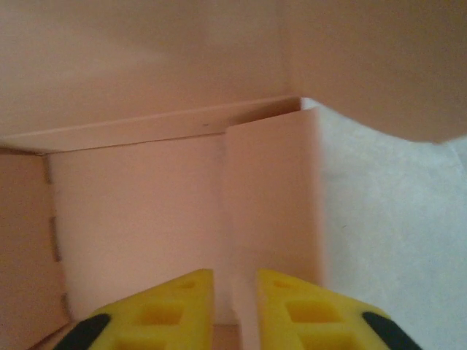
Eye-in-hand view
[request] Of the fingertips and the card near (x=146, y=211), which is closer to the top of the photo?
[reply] The card near (x=146, y=211).
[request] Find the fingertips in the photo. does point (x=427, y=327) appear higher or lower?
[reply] Lower.
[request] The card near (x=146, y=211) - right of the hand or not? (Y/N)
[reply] N.
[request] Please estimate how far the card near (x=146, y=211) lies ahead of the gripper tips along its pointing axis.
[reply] About 2.5 in.
